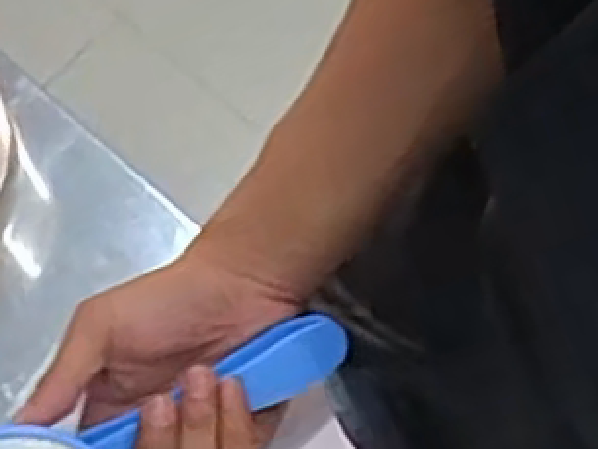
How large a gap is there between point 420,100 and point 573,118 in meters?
0.174

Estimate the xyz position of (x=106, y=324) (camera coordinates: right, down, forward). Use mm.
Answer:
(-79, 41, 482)

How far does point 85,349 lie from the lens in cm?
47.8

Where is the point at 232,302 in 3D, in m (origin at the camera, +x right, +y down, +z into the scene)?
(-0.028, 0.033, 0.500)

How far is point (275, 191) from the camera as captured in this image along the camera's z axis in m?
0.497

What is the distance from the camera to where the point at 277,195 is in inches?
19.54

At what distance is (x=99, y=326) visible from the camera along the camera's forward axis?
0.482 m

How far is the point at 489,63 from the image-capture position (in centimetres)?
46.4

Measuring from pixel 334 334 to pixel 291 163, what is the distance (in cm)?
7.3

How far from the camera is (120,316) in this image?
48.6 cm

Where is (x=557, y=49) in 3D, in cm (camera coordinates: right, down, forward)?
(6.0, -4.1, 29.2)

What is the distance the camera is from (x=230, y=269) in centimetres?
50.2

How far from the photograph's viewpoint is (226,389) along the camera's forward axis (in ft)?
1.588

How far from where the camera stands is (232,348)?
0.504m

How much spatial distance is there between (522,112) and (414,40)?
0.161 m
